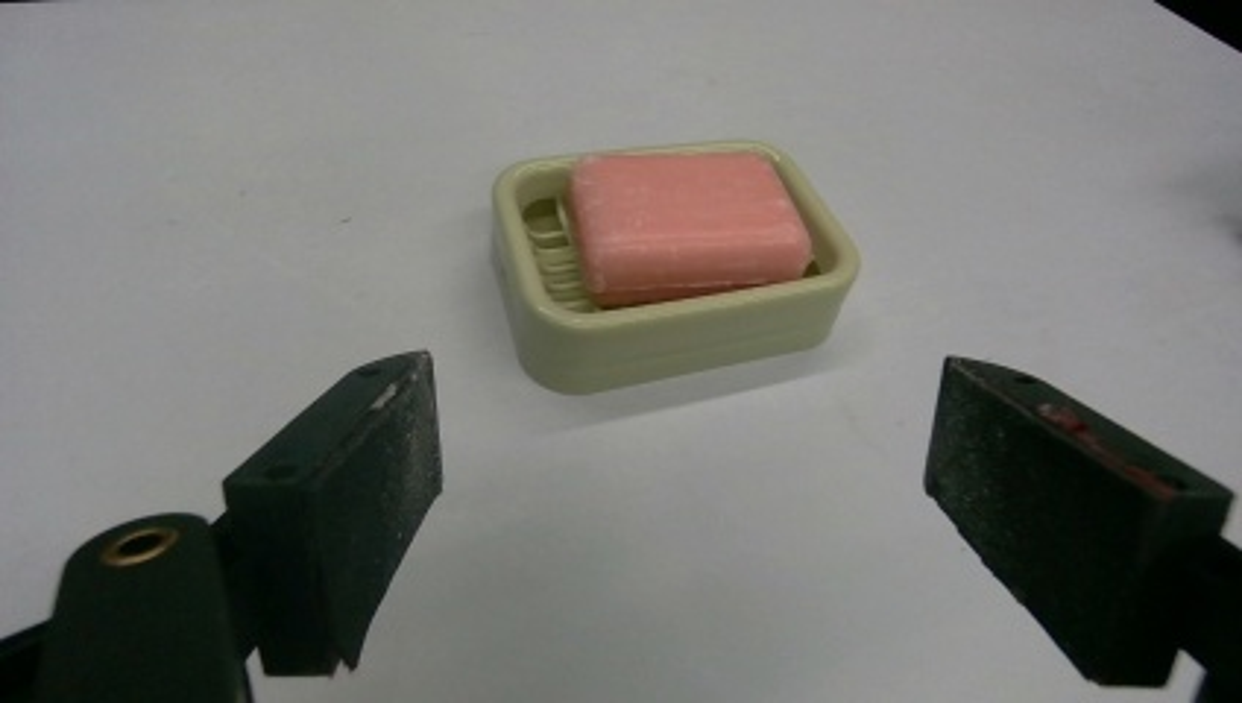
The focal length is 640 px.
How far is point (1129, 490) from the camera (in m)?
0.06
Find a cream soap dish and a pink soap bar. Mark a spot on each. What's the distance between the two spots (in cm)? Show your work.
Cream soap dish: pixel (663, 341), depth ≈ 20.8 cm
Pink soap bar: pixel (689, 227), depth ≈ 20.5 cm
Offset in the image plane ≈ 3.8 cm
Depth offset = 20.8 − 20.5 = 0.3 cm
Total distance = √(offset in the image plane² + depth offset²) = √(3.8² + 0.3²) = 3.8 cm
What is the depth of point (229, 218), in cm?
24.3
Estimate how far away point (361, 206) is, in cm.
25.6
